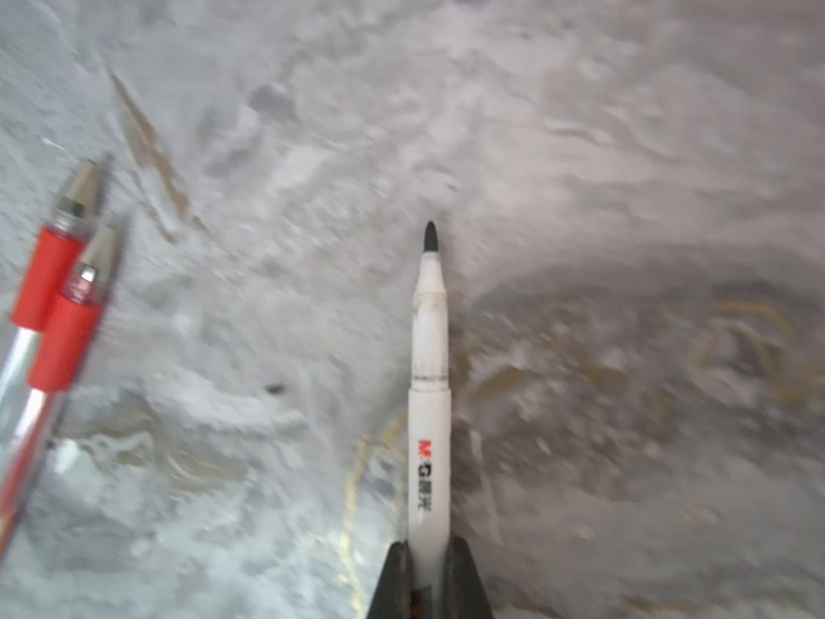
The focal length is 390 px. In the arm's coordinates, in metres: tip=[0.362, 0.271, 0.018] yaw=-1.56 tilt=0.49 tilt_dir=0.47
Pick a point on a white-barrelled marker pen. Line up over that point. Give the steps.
White-barrelled marker pen: pixel (429, 361)
Spot straight below the gripper: (432, 563)
Offset right in the picture ≈ 0.002 m
Offset up in the picture ≈ 0.047 m
Picture right, in the arm's axes = (cos(yaw), sin(yaw)) = (cos(-1.56), sin(-1.56)) = (0.011, -1.000)
Picture up, in the arm's axes = (-sin(yaw), cos(yaw)) = (1.000, 0.011)
Move = offset right × picture right + offset up × picture up = 0.002 × (0.011, -1.000) + 0.047 × (1.000, 0.011) = (0.047, -0.001) m
Target = tip + move = (0.362, 0.271) + (0.047, -0.001) = (0.409, 0.270) m
Distance to move = √(0.047² + (-0.001)²) = 0.047 m
Lined up already (within 0.02 m)? 0.047 ≥ 0.02, so no
